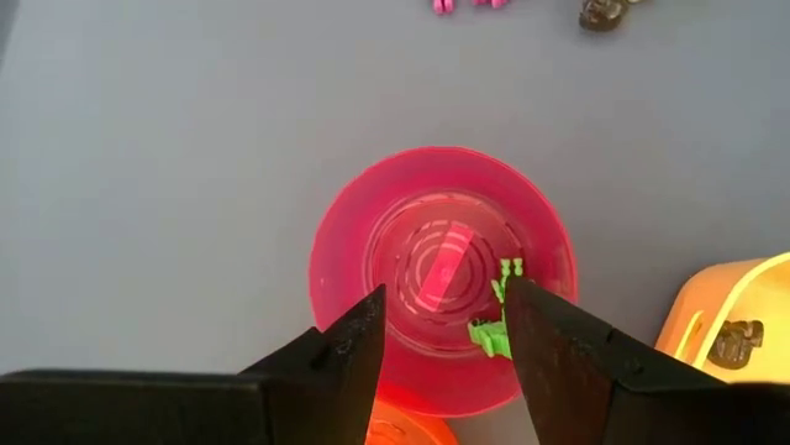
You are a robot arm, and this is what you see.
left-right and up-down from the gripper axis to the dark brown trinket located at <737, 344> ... 14.0 cm to the right, 5.3 cm down
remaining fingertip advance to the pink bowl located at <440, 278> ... 9.7 cm
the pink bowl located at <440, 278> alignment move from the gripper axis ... 1.2 cm to the right, 4.4 cm down
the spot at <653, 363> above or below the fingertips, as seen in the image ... below
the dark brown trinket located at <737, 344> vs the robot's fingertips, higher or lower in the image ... lower
